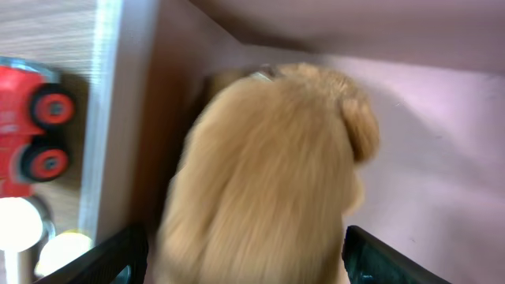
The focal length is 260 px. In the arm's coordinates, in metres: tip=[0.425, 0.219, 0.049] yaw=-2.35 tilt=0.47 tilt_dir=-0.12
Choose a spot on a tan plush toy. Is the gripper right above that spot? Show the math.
Tan plush toy: at (265, 186)
Spot straight below the gripper: (249, 234)
Offset right in the picture: about 0.011 m
Offset up in the picture: about 0.023 m
Picture right, in the arm's axes = (cos(yaw), sin(yaw)) = (cos(-2.35), sin(-2.35)) = (-0.703, -0.711)
Picture up, in the arm's axes = (-sin(yaw), cos(yaw)) = (0.711, -0.703)
Move = offset right * picture right + offset up * picture up = 0.011 * (-0.703, -0.711) + 0.023 * (0.711, -0.703) = (0.009, -0.024) m
Goal = tip + move = (0.425, 0.219) + (0.009, -0.024) = (0.434, 0.195) m
Distance to move = sqrt(0.009^2 + (-0.024)^2) = 0.026 m
Lined up (within 0.02 m)? 0.026 >= 0.02, so no
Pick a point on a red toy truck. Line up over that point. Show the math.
Red toy truck: at (37, 103)
Spot straight below the gripper: (249, 234)
Offset right in the picture: about -0.160 m
Offset up in the picture: about 0.055 m
Picture right, in the arm's axes = (cos(yaw), sin(yaw)) = (cos(-2.35), sin(-2.35)) = (-0.703, -0.711)
Picture up, in the arm's axes = (-sin(yaw), cos(yaw)) = (0.711, -0.703)
Move = offset right * picture right + offset up * picture up = -0.160 * (-0.703, -0.711) + 0.055 * (0.711, -0.703) = (0.152, 0.075) m
Goal = tip + move = (0.425, 0.219) + (0.152, 0.075) = (0.577, 0.294) m
Distance to move = sqrt(0.152^2 + 0.075^2) = 0.169 m
Lined up before the move (within 0.02 m)? 0.169 >= 0.02, so no
